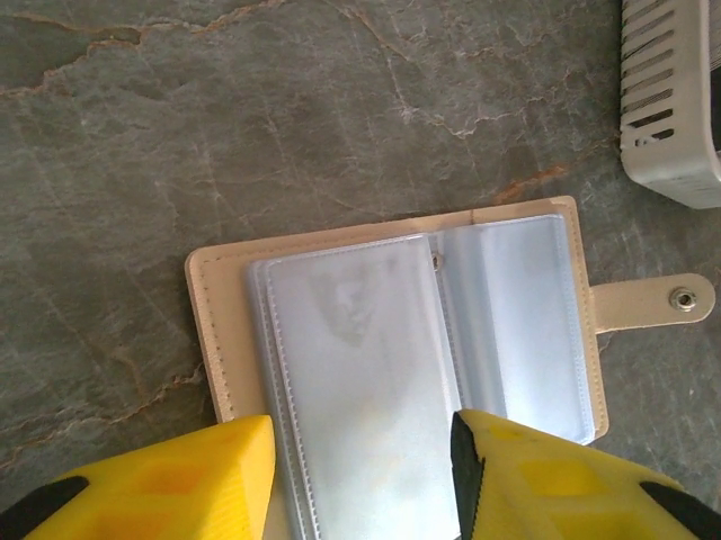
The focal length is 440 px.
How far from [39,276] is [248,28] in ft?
0.281

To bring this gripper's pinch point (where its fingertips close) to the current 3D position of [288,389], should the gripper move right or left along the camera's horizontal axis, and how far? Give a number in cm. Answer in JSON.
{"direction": "left", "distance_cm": 1.8}

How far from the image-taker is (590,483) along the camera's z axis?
0.211 ft

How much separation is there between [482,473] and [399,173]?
0.104 metres

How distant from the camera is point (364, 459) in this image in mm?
121

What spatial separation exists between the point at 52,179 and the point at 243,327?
5.5 cm

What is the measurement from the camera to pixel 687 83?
18.9cm

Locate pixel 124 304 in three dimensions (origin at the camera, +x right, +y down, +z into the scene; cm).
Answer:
(-5.5, 0.8, 10.5)

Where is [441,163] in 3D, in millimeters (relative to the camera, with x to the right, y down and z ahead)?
(31, -39, 160)

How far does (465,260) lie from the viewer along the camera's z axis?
148mm

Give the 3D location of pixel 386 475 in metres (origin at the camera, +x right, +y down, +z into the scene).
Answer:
(0.009, 0.058, 0.125)

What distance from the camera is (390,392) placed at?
12.8cm

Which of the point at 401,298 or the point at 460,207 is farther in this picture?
the point at 460,207

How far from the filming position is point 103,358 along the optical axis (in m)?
0.102

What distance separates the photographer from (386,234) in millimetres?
140

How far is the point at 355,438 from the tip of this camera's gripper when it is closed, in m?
0.029

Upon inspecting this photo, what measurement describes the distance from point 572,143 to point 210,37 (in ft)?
0.531

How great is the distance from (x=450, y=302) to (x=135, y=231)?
0.094m

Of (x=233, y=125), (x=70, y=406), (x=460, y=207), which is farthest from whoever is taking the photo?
(x=460, y=207)

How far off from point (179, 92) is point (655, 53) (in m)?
0.216

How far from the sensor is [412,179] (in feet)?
0.499

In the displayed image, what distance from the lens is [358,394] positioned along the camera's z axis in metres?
0.121

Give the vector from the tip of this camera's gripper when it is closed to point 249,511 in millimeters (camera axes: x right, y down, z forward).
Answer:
(-20, 9, -14)

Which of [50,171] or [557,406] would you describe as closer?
[50,171]

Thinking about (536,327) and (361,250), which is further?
(536,327)

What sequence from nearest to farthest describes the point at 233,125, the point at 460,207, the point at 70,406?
the point at 70,406 < the point at 233,125 < the point at 460,207

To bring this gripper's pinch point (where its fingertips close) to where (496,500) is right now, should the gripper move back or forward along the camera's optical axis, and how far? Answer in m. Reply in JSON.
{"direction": "back", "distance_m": 0.031}
